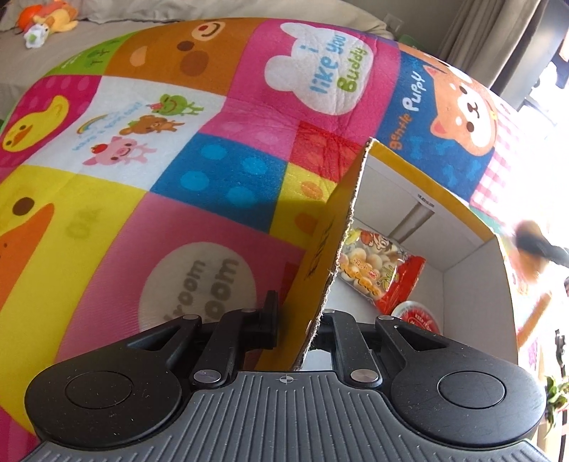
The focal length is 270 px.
Pixel (110, 129) lies at roughly 9.1in from the camera.
Taking depth into account, the snack bag seen at (377, 267) and the yellow cardboard box seen at (445, 227) are 3.2in apart.
Pixel (242, 319) and the colourful play mat seen at (213, 171) sit about 6.2in from each other.
In the depth comparison of pixel (452, 127) and the yellow cardboard box seen at (445, 227), the closer one is the yellow cardboard box seen at (445, 227).
